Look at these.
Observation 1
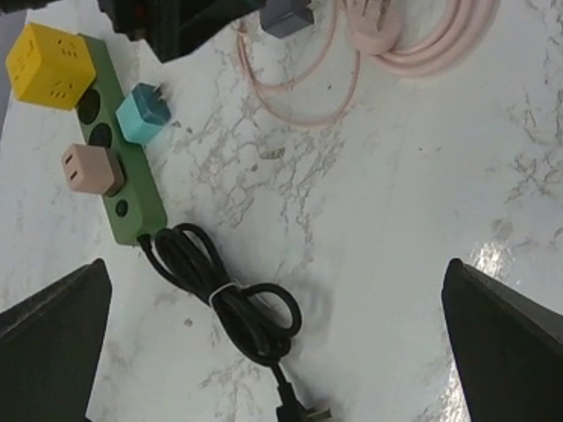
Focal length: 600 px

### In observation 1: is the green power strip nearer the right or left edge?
left

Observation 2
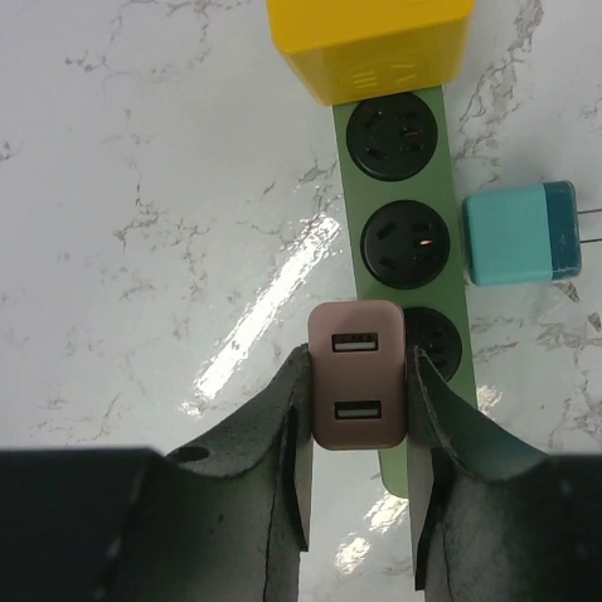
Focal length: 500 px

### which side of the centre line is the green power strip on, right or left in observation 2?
right

